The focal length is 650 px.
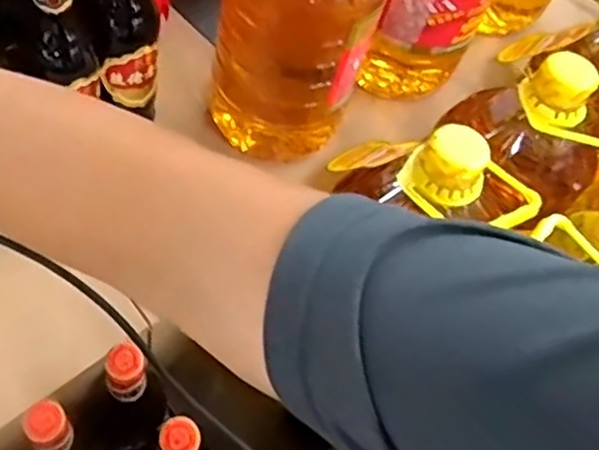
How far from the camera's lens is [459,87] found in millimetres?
835

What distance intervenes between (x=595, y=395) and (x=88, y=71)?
0.48m

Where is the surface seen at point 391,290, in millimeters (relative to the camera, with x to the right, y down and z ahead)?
(30, 22, 232)

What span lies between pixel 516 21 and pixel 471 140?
1.399 feet

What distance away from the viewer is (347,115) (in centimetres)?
75.8

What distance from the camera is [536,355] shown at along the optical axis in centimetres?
22.1

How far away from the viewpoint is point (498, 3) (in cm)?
87.8

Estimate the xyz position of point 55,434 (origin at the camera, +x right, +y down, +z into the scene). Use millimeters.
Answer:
(-176, 149, 467)

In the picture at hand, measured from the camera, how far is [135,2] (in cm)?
55.7

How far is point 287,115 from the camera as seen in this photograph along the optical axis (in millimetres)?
661

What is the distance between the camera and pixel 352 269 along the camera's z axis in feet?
0.78

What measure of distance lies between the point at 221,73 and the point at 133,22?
10.7 cm

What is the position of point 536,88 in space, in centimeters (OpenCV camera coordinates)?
(22.3, -13.3, 65.0)

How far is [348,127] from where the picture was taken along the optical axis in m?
0.76

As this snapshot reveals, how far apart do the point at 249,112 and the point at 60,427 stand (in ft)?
1.12

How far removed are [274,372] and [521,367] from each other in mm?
85

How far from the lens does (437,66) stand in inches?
31.25

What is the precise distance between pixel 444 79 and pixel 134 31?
15.84 inches
